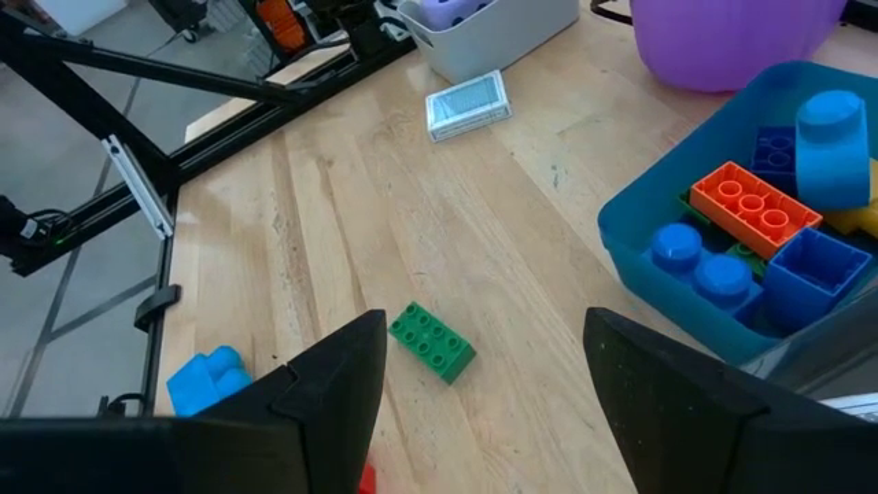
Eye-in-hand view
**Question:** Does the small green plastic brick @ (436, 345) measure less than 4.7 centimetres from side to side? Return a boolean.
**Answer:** true

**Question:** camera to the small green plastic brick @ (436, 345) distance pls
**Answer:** 32 centimetres

